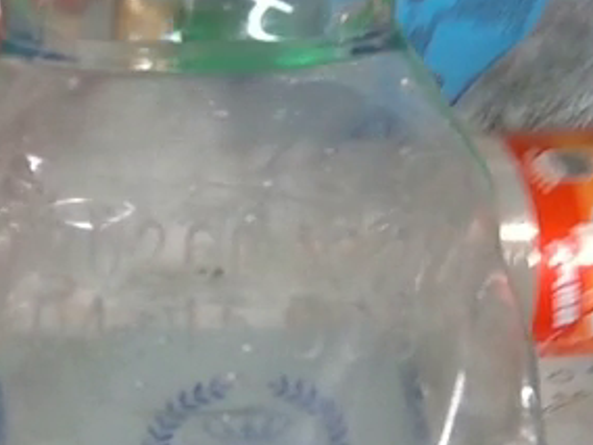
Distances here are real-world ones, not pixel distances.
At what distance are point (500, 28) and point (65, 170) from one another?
12.8cm

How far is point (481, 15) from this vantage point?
18.0 centimetres

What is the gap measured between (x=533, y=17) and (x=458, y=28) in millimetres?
19

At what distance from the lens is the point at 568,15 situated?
25.6 centimetres

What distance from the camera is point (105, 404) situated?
5.9 cm

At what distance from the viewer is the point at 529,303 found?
190 millimetres

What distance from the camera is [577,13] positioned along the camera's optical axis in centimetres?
25.7

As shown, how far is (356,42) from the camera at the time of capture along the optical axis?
0.293 ft

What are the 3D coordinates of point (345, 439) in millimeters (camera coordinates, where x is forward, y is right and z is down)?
(60, 4, 16)

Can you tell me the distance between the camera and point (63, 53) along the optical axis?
8.3 centimetres

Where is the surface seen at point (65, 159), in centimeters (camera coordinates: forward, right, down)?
(8.0, -2.3, -0.6)

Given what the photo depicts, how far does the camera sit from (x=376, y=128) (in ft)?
0.294

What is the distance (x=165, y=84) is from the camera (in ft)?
0.273

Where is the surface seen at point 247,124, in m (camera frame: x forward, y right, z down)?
(0.085, -0.005, -0.010)
